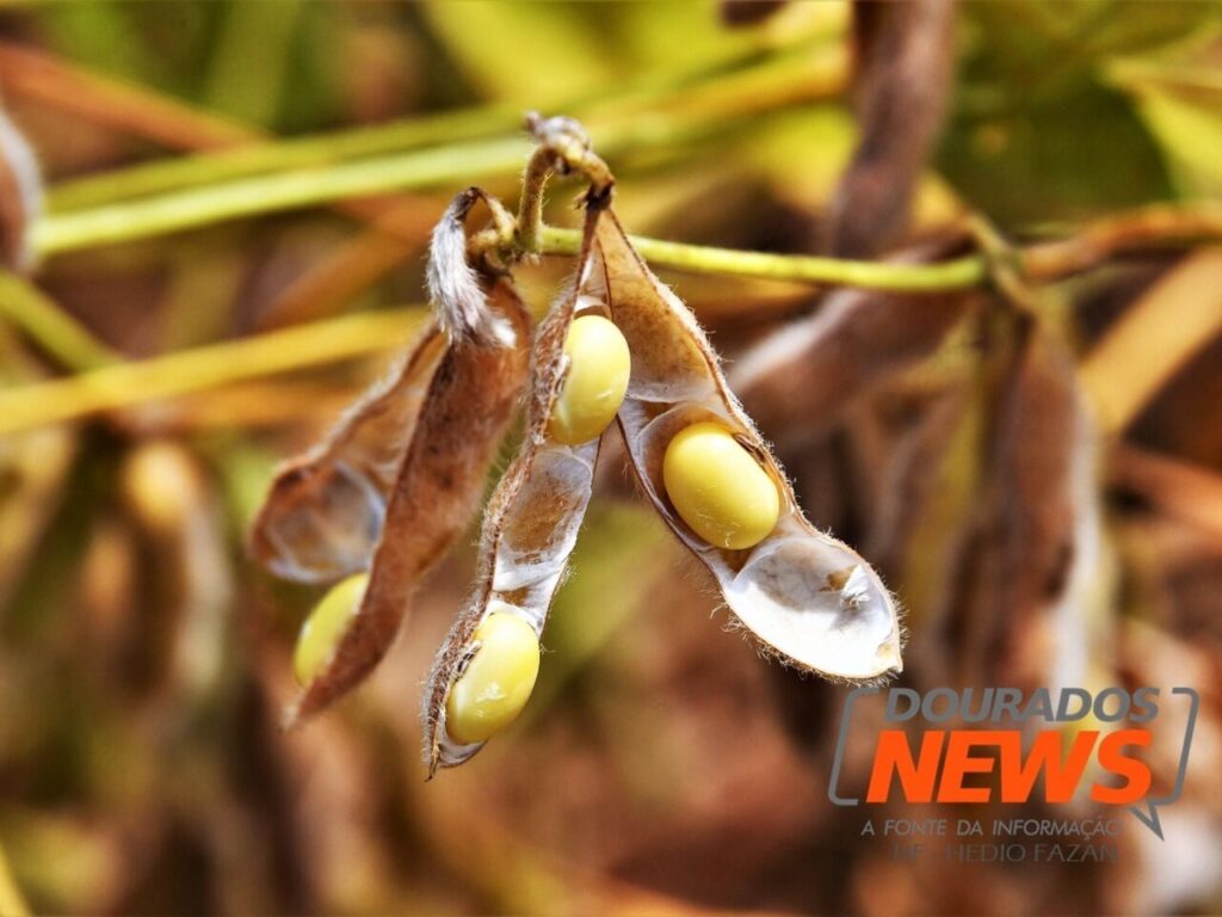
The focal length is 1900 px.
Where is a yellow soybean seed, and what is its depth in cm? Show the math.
Location: (494, 678)
Edges: (463, 744), (520, 619)
Apparent size = sqrt((520 - 463)**2 + (744 - 619)**2) = 137 px
Real size ~ 1.0 cm
Depth = focal length * real size / apparent size = 1900 * 1.0 / 137 = 13.9 cm
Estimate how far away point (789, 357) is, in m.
0.20
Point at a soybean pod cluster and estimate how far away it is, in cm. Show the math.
Location: (550, 486)
Edges: (271, 491), (868, 564)
Apparent size = sqrt((868 - 271)**2 + (564 - 491)**2) = 601 px
Real size ~ 4.9 cm
Depth = focal length * real size / apparent size = 1900 * 4.9 / 601 = 15.5 cm
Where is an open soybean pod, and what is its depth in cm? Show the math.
Location: (519, 547)
Edges: (461, 762), (598, 209)
Apparent size = sqrt((598 - 461)**2 + (762 - 209)**2) = 570 px
Real size ~ 4.4 cm
Depth = focal length * real size / apparent size = 1900 * 4.4 / 570 = 14.7 cm
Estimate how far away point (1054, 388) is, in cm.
20.2
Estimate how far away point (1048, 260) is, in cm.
19.6
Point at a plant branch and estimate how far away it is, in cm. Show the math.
Location: (788, 263)
Edges: (543, 241), (979, 282)
Apparent size = sqrt((979 - 543)**2 + (282 - 241)**2) = 438 px
Real size ~ 3.7 cm
Depth = focal length * real size / apparent size = 1900 * 3.7 / 438 = 16.1 cm
